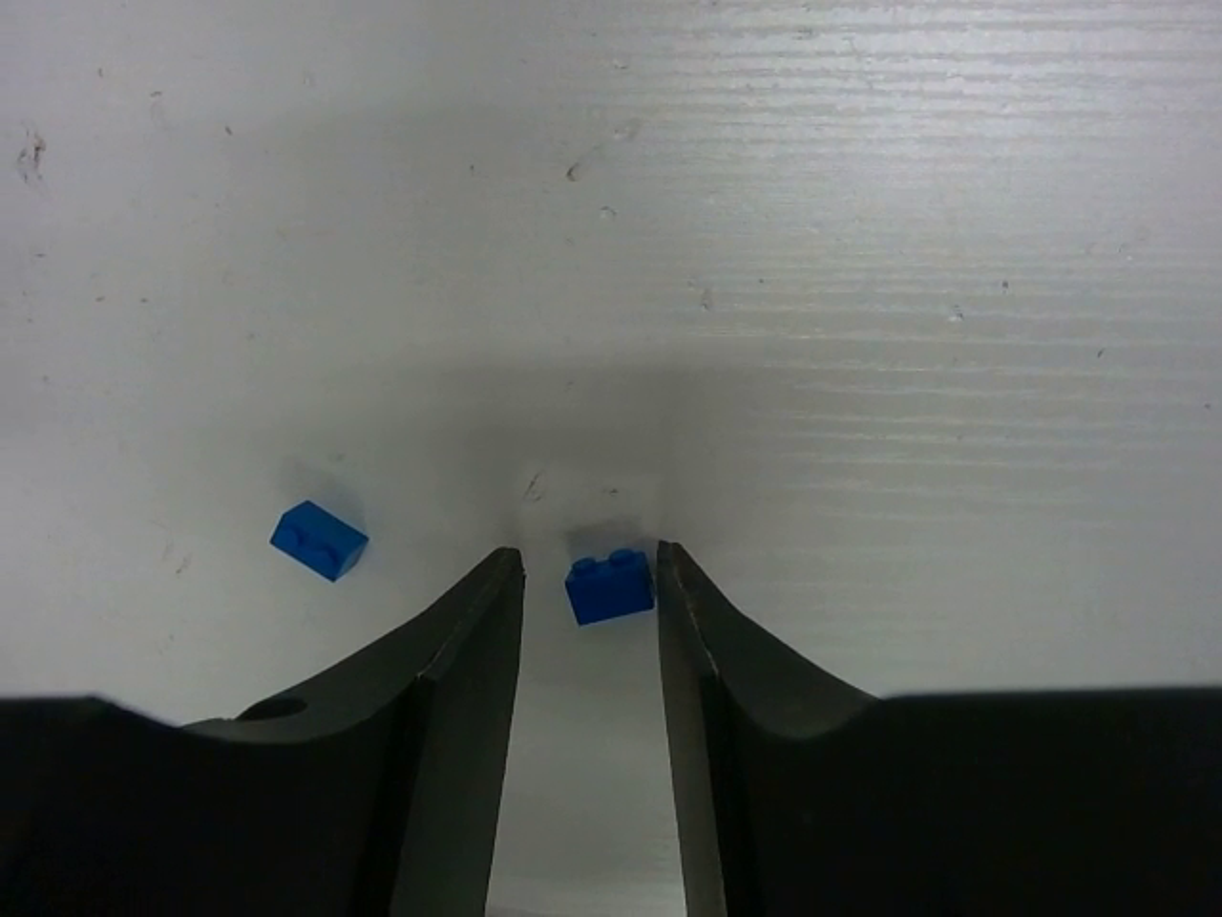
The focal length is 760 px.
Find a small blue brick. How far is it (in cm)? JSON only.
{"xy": [312, 535], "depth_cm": 15.2}
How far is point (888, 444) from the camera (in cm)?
14.1
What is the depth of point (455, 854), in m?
0.086
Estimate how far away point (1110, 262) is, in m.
0.128
